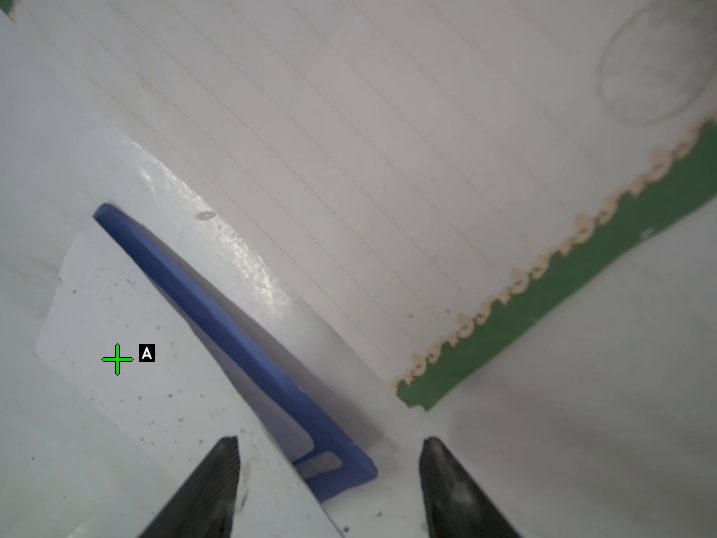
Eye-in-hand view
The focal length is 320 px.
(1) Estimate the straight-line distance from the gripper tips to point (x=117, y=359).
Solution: Something like 0.098 meters.
